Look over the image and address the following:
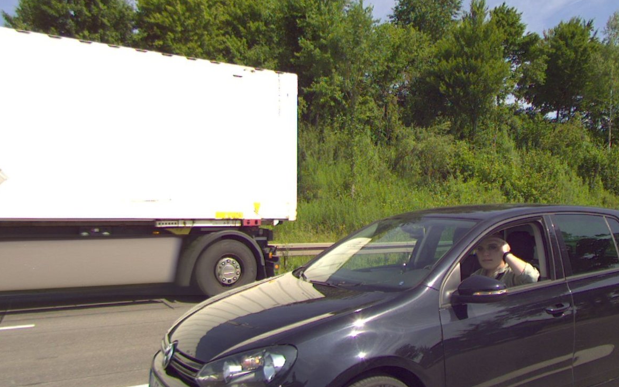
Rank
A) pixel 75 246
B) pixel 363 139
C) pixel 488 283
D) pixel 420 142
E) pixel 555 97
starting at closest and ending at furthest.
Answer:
pixel 488 283, pixel 75 246, pixel 420 142, pixel 363 139, pixel 555 97

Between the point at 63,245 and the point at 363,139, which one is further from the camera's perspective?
the point at 363,139

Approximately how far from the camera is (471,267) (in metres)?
4.01

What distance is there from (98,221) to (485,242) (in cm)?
731

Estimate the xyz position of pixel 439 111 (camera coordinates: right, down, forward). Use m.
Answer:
(9.16, -5.51, 35.91)

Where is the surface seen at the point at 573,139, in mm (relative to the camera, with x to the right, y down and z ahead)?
(18902, -3711, 35969)

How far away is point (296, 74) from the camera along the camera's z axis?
984 centimetres

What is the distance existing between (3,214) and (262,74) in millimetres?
4570

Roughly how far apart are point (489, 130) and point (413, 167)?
9.20 m

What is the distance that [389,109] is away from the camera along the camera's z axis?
31.3 m

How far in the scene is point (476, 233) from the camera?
318 centimetres

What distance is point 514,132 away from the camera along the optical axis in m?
37.4

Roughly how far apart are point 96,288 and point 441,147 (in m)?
18.7

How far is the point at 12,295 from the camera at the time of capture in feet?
31.9

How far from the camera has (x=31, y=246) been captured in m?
8.11

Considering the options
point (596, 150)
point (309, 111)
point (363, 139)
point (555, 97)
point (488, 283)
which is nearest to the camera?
point (488, 283)

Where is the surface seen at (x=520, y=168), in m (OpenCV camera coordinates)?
(11.72, -1.33, 28.05)

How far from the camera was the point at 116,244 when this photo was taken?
28.6 ft

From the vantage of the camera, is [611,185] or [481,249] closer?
[481,249]

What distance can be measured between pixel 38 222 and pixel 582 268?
8.04 meters

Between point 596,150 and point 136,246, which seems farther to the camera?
point 596,150

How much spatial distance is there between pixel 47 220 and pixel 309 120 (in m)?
4.72

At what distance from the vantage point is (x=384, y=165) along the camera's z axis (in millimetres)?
29790
